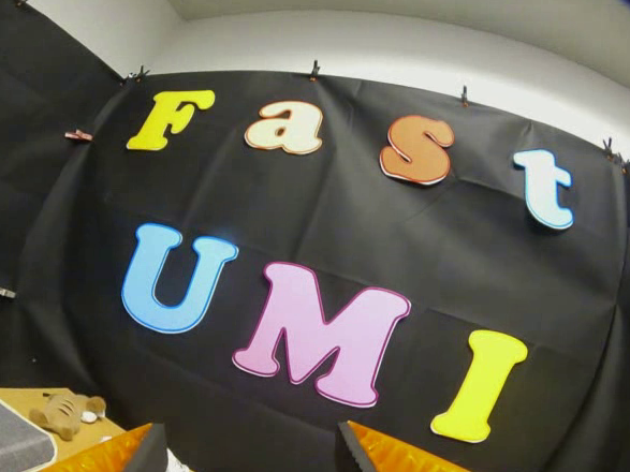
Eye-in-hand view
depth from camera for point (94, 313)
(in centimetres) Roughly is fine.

92 cm

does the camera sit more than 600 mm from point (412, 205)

yep

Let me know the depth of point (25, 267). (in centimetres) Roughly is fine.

96 cm

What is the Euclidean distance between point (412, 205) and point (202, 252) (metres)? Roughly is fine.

0.58 m

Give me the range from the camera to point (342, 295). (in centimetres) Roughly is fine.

84 cm

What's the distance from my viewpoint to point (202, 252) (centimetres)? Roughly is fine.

93 cm

